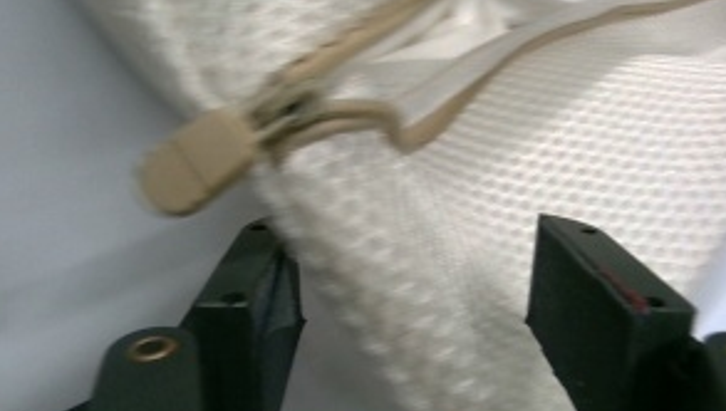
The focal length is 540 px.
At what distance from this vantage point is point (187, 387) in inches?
2.38

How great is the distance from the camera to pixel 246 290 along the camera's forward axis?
0.243 feet

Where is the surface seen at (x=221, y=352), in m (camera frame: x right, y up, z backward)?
(-0.019, -0.020, -0.070)

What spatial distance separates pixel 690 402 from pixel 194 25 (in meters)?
0.096

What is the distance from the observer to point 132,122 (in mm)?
136

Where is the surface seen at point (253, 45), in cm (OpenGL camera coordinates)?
(-1.9, 2.8, -9.7)

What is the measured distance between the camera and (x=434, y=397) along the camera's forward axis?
0.094m

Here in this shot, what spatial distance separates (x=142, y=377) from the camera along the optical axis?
62 millimetres

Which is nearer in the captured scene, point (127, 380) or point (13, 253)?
point (127, 380)

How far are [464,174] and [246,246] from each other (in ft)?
0.284

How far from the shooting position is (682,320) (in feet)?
0.225

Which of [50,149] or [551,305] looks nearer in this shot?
[551,305]

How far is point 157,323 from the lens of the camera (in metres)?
0.109

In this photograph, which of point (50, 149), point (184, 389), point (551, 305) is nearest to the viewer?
point (184, 389)

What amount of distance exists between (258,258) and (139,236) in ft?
0.159

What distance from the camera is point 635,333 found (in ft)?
0.227

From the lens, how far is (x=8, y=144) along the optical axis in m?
0.122

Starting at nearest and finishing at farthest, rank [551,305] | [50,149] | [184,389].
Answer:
[184,389], [551,305], [50,149]

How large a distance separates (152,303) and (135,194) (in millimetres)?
28

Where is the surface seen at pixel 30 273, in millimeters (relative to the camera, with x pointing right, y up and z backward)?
(-67, -14, -107)

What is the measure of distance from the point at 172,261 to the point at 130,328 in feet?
0.056

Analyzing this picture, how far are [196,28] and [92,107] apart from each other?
0.054 m

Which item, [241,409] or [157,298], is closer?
[241,409]
